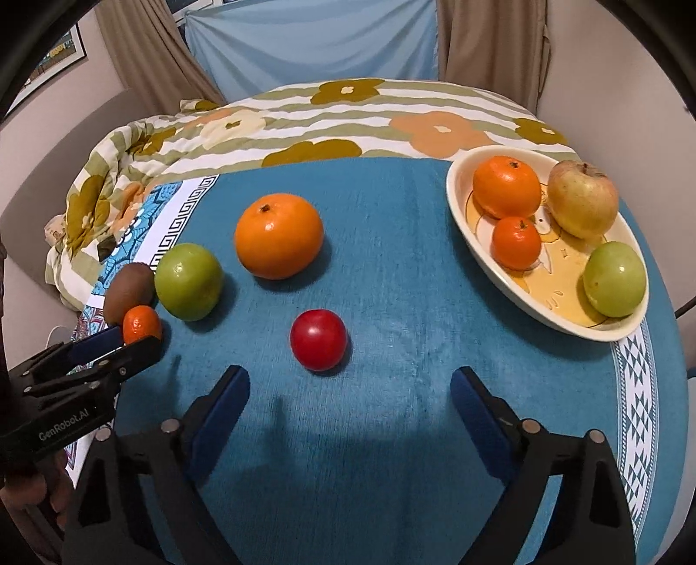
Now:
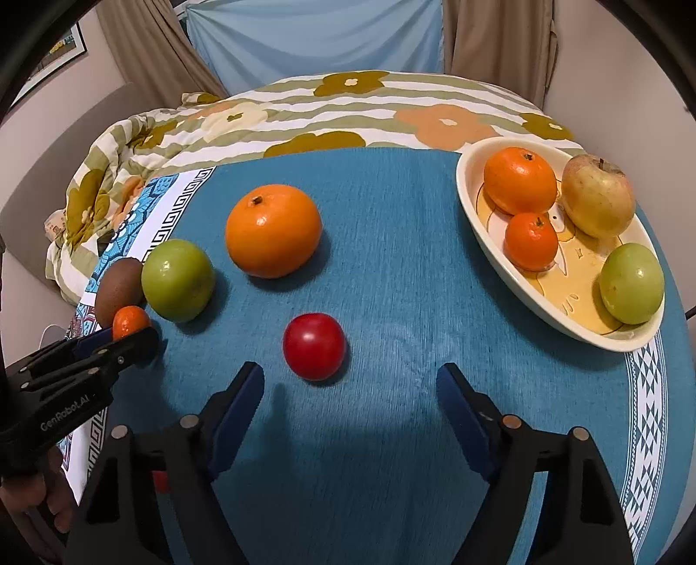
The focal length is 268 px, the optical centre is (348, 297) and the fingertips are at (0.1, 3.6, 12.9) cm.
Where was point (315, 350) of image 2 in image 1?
[319, 343]
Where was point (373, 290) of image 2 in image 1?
[371, 290]
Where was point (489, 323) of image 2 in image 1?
[477, 318]
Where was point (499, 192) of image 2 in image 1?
[487, 198]
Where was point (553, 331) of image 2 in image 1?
[539, 325]
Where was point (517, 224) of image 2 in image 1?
[503, 228]
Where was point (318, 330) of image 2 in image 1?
[322, 325]
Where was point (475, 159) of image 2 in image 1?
[464, 168]
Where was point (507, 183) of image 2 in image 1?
[494, 190]
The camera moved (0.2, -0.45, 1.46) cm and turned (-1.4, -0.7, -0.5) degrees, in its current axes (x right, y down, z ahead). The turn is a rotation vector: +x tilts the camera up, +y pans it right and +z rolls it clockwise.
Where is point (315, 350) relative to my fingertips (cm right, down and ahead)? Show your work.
Same point in image 1: (319, 343)
Lens distortion: small
With the camera's turn undone = (319, 343) rotated by (1.4, 0.7, 0.5) degrees = (322, 336)
Shift in y = 336 − 350 = -14 px
Pixels from centre = 336 − 297 = 39 px
Depth = (focal length × move down − pixels from centre × move ahead) / shift = (268 × (-0.45) − 39 × 1.46) / (-14) = (-120.6 − 56.94) / (-14) = -177.54 / (-14) = 12.7 cm
Right of the camera = (x − centre x) × depth / focal length = (315 − 348) × 12.7 / 268 = -1.6 cm
Down from the camera = (y − centre y) × depth / focal length = (350 − 297) × 12.7 / 268 = 2.5 cm
From the fingertips = (right, down, depth) − fingertips = (-1.6, 2.5, 12.7) − (0.1, 3.6, 12.9) = (-1.7, -1.1, -0.2) cm
Between the fingers? maybe
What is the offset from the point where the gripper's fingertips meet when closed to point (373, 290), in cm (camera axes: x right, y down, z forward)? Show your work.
Same point in image 1: (371, 290)
Lens distortion: small
With the camera's turn undone = (371, 290) rotated by (1.4, 0.7, 0.5) degrees = (374, 284)
Shift in y = 284 − 290 = -6 px, too small to triangulate
Estimated depth ≈ 15.6 cm
Right of the camera = (x − centre x) × depth / focal length = (373 − 348) × 15.6 / 268 = 1.5 cm
Down from the camera = (y − centre y) × depth / focal length = (290 − 297) × 15.6 / 268 = -0.4 cm
From the fingertips = (right, down, depth) − fingertips = (1.5, -0.4, 15.6) − (0.1, 3.6, 12.9) = (1.4, -4.0, 2.7) cm
Between the fingers? no
